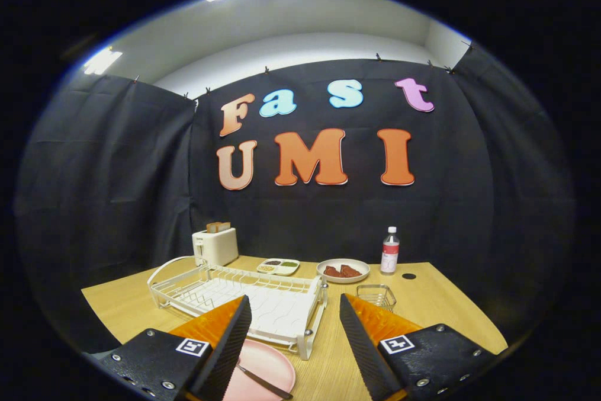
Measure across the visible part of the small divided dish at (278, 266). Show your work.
Real size ≈ 16.1 cm
Edges: (258, 265), (298, 268)
Apparent size = √((298 - 258)² + (268 - 265)²) = 40 px
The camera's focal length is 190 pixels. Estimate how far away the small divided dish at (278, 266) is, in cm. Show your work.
Depth = focal length · real size / apparent size = 190 · 16.1 / 40 = 76.5 cm
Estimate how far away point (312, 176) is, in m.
0.857
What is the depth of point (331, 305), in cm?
45.5
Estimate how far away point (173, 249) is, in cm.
102.4
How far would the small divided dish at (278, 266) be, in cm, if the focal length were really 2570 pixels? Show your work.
Depth = focal length · real size / apparent size = 2570 · 16.1 / 40 = 1034.4 cm
